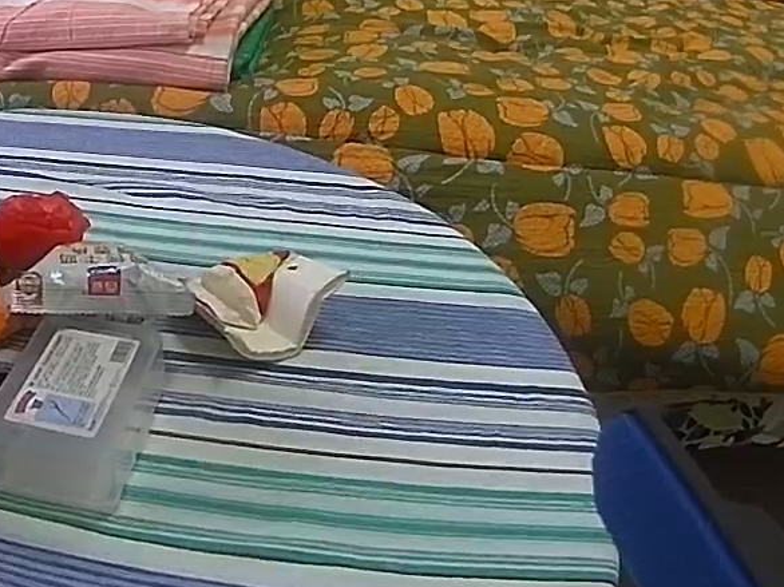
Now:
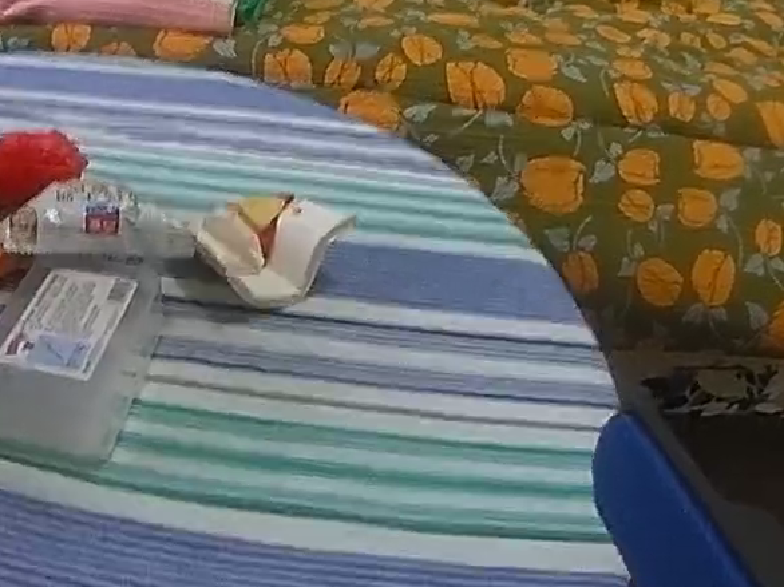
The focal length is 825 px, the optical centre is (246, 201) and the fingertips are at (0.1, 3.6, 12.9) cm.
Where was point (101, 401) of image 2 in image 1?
[106, 456]
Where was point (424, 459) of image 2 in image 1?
[418, 505]
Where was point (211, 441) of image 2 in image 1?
[212, 492]
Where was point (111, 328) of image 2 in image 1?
[115, 386]
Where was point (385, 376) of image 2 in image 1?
[380, 426]
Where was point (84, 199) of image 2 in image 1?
[87, 262]
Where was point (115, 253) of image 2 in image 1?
[117, 313]
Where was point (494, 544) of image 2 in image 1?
[485, 585]
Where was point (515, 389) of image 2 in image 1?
[507, 436]
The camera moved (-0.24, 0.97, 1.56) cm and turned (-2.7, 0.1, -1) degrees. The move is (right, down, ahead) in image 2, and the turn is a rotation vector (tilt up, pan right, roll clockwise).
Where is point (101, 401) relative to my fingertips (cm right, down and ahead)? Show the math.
Same point in image 1: (106, 456)
Lens distortion: too large to triangulate
Estimated depth ≈ 31.2 cm
Right of the camera ≈ -5.7 cm
Down from the camera ≈ 7.8 cm
From the fingertips = (right, down, depth) - fingertips = (-5.7, 7.8, 31.2) - (0.1, 3.6, 12.9) = (-5.8, 4.2, 18.3) cm
Between the fingers? no
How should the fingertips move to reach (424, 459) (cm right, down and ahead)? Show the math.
Same point in image 1: (418, 505)
Lens distortion: too large to triangulate
Estimated depth ≈ 31.3 cm
Right of the camera ≈ 7.1 cm
Down from the camera ≈ 10.3 cm
From the fingertips = (right, down, depth) - fingertips = (7.1, 10.3, 31.3) - (0.1, 3.6, 12.9) = (7.0, 6.7, 18.4) cm
Between the fingers? no
